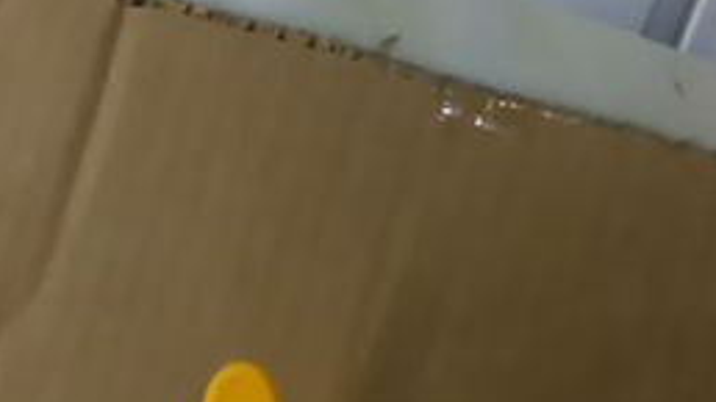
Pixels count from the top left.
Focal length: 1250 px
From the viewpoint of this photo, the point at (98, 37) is 301 millimetres away.
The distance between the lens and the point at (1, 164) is 301 millimetres.
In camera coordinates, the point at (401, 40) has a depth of 306 millimetres.
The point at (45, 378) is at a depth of 302 millimetres.
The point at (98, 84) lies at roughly 301 millimetres from the camera.
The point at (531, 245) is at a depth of 301 millimetres.
